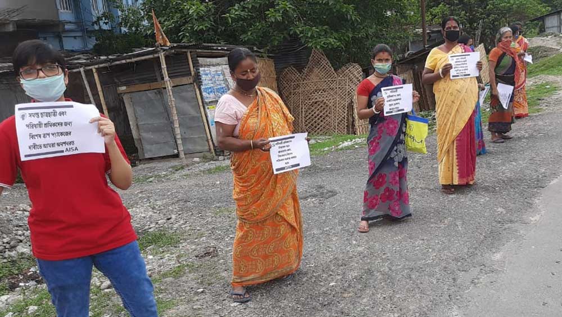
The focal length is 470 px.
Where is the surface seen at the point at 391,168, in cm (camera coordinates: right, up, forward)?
(106, -9, 448)

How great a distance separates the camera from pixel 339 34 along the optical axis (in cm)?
1300

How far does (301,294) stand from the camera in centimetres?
346

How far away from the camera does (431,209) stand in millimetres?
4984

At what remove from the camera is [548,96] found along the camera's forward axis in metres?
11.9

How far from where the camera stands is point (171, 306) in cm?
356

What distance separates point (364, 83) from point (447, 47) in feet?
4.93

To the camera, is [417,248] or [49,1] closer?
[417,248]

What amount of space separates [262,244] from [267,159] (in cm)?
66

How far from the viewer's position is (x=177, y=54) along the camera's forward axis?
37.8 feet

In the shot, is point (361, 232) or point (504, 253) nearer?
point (504, 253)

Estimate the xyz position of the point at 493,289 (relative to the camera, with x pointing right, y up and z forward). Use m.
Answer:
(1.43, -0.88, 3.14)

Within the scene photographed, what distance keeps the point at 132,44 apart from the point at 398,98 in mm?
12012

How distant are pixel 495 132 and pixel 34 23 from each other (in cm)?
1285

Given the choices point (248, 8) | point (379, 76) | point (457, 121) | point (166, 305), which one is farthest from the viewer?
point (248, 8)

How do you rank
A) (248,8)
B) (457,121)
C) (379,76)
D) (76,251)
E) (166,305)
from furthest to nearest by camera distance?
(248,8) → (457,121) → (379,76) → (166,305) → (76,251)

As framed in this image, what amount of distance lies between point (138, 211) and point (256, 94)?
429cm

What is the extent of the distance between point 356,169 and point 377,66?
3.65 metres

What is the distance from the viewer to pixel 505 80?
7.62 metres

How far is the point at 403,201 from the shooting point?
4.61 meters

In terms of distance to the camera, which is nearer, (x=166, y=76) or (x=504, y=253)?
(x=504, y=253)

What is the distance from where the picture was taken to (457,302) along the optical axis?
3.04 meters

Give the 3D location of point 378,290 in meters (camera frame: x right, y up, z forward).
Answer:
(0.70, -0.94, 3.34)
